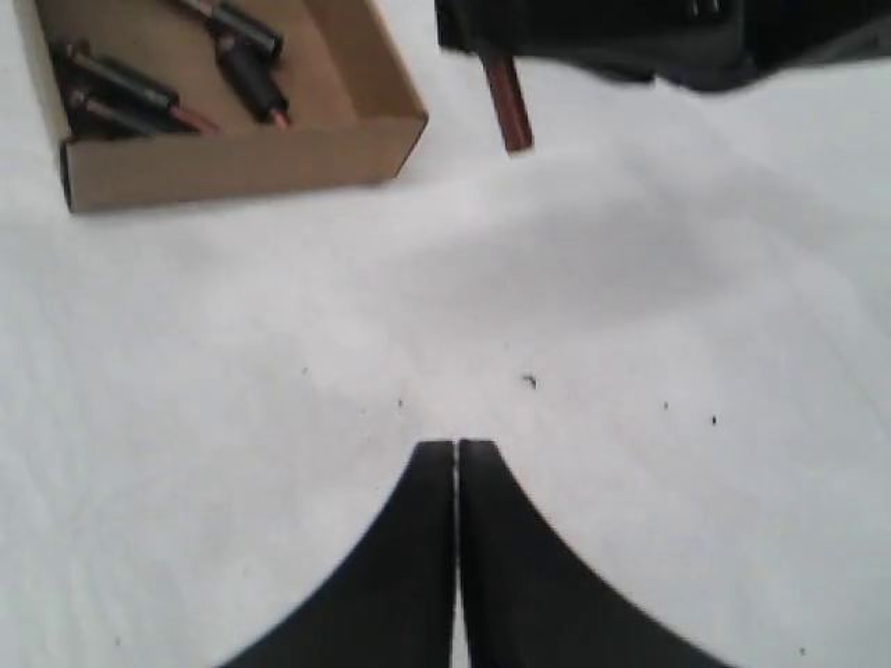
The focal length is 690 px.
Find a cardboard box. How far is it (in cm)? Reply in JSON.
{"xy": [357, 107], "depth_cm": 38.7}
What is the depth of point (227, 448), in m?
0.277
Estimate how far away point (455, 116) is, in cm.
43.3
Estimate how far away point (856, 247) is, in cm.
54.0
